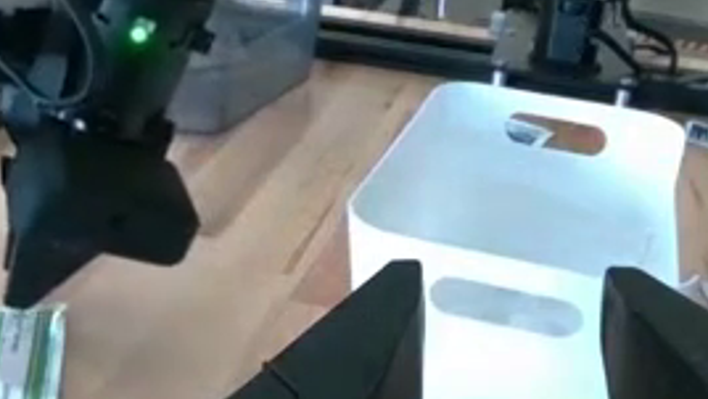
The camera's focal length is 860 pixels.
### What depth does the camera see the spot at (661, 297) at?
Approximately 9.2 centimeters

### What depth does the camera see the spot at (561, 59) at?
Approximately 72.1 centimeters

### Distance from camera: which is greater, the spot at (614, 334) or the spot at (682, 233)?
The spot at (682, 233)

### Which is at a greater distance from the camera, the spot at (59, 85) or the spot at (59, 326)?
The spot at (59, 326)

